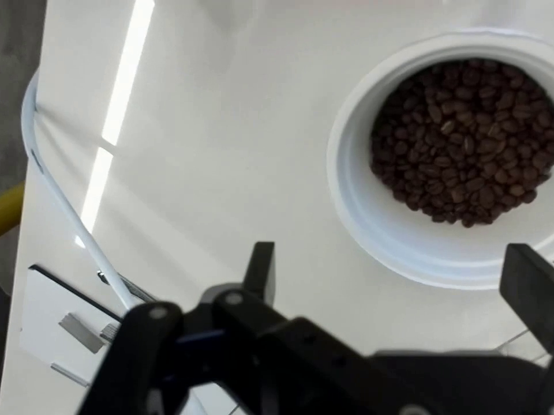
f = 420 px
depth to pixel (x=378, y=102): 0.26 m
range pixel (x=289, y=128) to pixel (x=542, y=319): 0.22 m
pixel (x=310, y=252) camera depth: 0.37 m
pixel (x=289, y=128) compared to pixel (x=74, y=121), nearer: pixel (x=289, y=128)
camera range to pixel (x=83, y=299): 0.51 m
pixel (x=542, y=319) camera depth: 0.13 m
